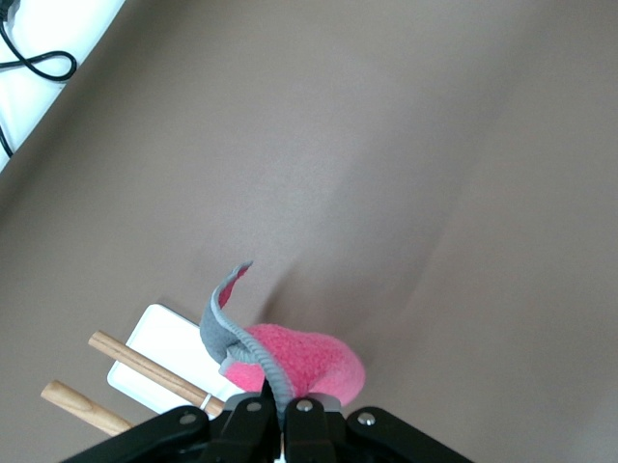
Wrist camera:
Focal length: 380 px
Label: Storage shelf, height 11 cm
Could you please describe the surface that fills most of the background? It is a plain, smooth, greyish-beige surface with soft shadows on it.
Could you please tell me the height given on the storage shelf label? The label gives a height of 11 cm.
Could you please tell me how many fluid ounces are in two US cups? There are 16 US fluid ounces in two US cups.
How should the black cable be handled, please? Gently, without pulling or sharply bending it
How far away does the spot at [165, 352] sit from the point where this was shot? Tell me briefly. Somewhere near 42.8 cm.
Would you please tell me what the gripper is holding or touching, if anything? A soft, fuzzy pink item with grey trim
